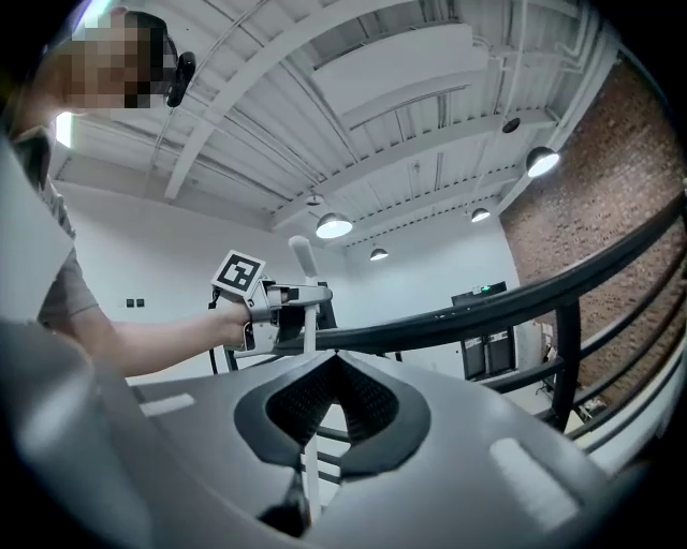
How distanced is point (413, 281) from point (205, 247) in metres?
5.627

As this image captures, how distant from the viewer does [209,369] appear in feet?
5.102

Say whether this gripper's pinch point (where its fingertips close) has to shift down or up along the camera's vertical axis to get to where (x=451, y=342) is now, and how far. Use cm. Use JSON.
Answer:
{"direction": "down", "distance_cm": 11.7}

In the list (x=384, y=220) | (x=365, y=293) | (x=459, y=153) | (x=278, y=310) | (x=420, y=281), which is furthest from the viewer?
(x=365, y=293)

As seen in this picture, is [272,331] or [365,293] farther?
[365,293]

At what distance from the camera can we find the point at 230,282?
8.17 inches

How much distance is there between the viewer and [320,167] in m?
2.254

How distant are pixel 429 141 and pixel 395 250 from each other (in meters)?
4.032

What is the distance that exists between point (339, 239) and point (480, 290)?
4.876 metres

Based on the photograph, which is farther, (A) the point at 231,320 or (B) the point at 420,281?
(B) the point at 420,281

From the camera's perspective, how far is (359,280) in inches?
239.37

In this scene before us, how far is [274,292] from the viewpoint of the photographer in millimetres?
239

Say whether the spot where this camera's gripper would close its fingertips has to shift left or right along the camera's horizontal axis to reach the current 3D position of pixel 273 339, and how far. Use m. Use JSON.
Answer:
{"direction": "left", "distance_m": 0.090}

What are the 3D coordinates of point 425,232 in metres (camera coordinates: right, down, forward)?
(2.988, -1.324, 5.113)

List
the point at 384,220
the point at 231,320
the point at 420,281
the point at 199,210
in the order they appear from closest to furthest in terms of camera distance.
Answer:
the point at 231,320
the point at 199,210
the point at 384,220
the point at 420,281

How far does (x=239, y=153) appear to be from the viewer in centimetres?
162.9

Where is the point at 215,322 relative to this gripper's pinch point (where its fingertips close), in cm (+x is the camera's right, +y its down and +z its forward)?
(-17.3, 2.2, 8.9)

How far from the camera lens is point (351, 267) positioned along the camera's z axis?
20.477 feet

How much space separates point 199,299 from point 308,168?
2423mm

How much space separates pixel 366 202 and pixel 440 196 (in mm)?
1864

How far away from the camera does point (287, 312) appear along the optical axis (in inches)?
10.20

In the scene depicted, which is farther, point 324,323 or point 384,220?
point 384,220

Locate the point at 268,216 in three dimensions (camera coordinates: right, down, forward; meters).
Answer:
(-1.445, -1.126, 3.100)

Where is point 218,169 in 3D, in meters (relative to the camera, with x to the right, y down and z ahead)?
(-1.636, -1.369, 1.686)

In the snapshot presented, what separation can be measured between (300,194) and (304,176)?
0.457 m

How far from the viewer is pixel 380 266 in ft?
18.906

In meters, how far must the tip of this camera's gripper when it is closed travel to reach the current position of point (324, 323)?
1.661
